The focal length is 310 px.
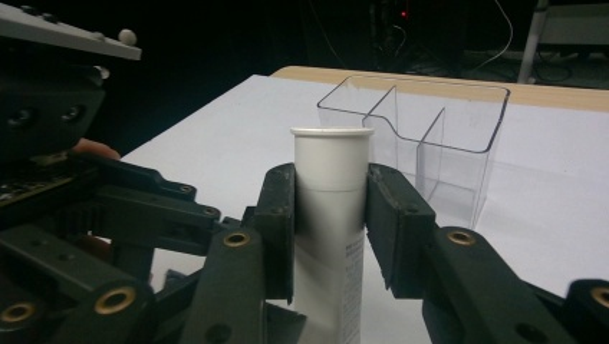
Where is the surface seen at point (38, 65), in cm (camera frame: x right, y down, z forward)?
(-9.0, -3.6, 10.5)

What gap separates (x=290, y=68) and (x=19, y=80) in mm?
600

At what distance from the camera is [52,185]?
109 mm

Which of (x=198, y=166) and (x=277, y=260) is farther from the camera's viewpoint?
(x=198, y=166)

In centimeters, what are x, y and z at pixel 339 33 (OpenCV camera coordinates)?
(18.2, -70.2, 158.3)

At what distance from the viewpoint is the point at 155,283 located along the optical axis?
0.898 ft

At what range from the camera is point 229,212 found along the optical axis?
327 millimetres

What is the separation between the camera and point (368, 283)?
0.234 m

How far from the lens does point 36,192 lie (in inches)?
4.03

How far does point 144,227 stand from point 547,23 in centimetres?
169.2

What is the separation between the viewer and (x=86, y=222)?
0.118m

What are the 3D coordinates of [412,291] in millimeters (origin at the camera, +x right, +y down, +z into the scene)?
(27, 29, 76)

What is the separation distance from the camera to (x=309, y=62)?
1723mm

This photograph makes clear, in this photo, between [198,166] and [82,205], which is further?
[198,166]

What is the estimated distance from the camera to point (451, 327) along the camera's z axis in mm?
60

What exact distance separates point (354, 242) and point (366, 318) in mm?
148

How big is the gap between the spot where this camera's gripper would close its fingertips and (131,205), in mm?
78

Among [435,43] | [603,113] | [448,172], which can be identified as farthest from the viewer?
[435,43]

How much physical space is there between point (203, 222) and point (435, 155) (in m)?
0.156

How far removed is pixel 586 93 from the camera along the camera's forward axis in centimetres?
39.4

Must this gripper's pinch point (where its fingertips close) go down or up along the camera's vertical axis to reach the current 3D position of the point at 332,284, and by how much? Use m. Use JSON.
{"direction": "down", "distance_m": 0.027}

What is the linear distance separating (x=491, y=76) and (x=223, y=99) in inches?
64.19

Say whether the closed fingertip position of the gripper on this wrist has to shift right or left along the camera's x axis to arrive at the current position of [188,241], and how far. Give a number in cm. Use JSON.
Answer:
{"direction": "left", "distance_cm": 5.7}

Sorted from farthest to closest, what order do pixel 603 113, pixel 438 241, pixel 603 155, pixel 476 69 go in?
pixel 476 69, pixel 603 113, pixel 603 155, pixel 438 241

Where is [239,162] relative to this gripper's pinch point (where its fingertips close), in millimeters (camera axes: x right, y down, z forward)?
(-91, -18, 284)

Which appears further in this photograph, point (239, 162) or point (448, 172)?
point (239, 162)

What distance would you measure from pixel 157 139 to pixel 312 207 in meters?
0.466
